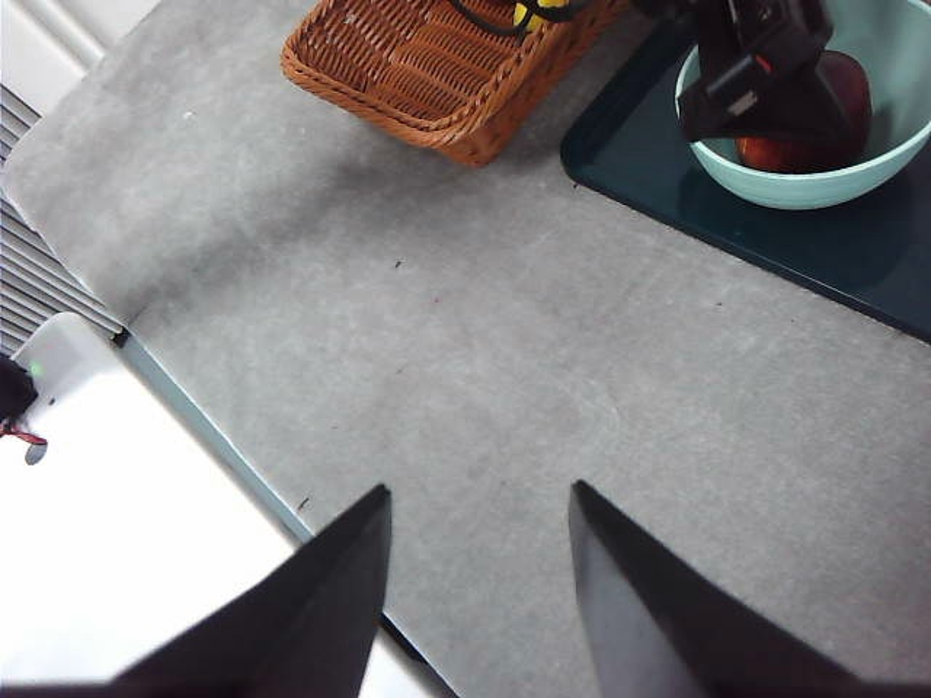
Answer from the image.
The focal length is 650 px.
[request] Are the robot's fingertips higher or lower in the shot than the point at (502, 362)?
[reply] Lower
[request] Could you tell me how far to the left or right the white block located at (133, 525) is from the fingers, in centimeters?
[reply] 21.1 centimeters left
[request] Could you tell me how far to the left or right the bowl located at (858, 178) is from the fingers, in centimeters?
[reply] 16.3 centimeters right
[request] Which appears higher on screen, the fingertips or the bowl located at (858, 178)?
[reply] The bowl located at (858, 178)
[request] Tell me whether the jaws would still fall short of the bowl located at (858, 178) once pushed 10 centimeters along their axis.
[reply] Yes
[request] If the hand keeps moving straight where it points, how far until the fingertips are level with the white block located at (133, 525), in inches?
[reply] 9.2 inches
